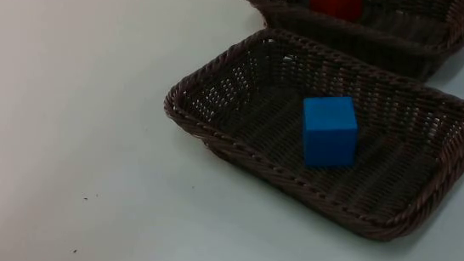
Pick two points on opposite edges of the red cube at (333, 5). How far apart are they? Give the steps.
Actual size ~ 6.8 cm
Edge pixels: (310, 5), (362, 5)
Apparent size = 362 - 310 = 52 px
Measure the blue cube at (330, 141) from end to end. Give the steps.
Actual size ~ 6.9 cm
Edge pixels: (330, 97), (330, 166)
Apparent size = 166 - 97 = 69 px
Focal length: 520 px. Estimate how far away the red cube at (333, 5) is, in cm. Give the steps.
Depth = focal length * actual size / apparent size = 520 * 6.8 / 52 = 68.0 cm
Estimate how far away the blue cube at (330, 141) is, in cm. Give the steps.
Depth = focal length * actual size / apparent size = 520 * 6.9 / 69 = 52.0 cm
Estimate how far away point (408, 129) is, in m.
0.546
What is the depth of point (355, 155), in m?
0.539
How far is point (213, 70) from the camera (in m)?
0.564
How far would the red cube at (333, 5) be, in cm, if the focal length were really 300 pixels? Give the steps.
Depth = focal length * actual size / apparent size = 300 * 6.8 / 52 = 39.2 cm
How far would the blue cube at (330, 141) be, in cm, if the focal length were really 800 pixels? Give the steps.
Depth = focal length * actual size / apparent size = 800 * 6.9 / 69 = 80.0 cm
